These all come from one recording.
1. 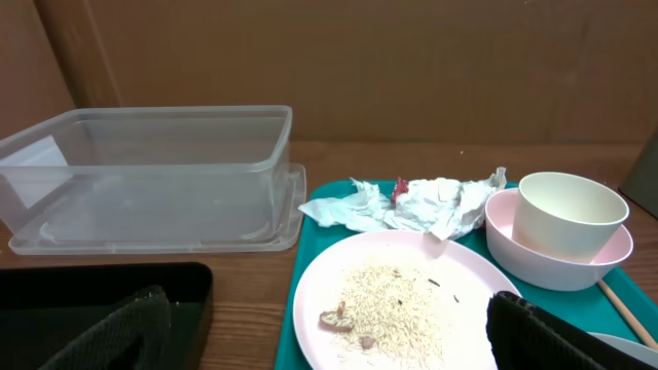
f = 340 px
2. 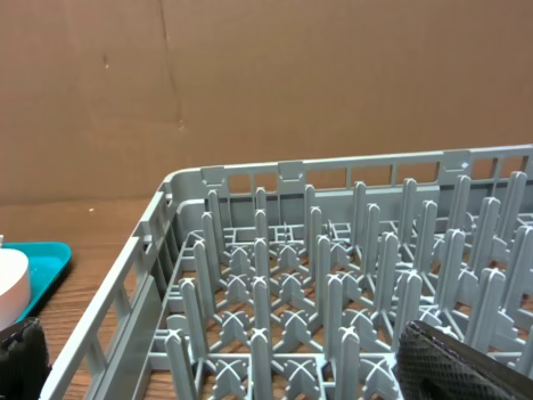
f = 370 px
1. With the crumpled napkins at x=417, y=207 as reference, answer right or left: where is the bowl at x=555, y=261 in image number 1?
right
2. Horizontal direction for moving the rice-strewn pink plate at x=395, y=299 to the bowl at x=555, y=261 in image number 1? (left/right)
right
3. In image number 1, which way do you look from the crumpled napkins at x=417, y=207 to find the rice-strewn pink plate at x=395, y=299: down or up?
down
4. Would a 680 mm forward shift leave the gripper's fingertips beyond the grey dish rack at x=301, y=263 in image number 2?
yes
